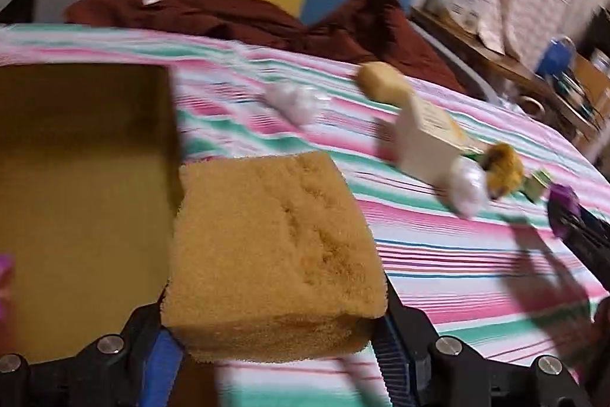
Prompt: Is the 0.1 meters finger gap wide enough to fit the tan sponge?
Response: yep

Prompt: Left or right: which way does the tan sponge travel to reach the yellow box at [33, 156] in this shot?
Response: left

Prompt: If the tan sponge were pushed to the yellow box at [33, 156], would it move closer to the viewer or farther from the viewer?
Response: farther

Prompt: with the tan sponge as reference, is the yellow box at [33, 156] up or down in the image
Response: up

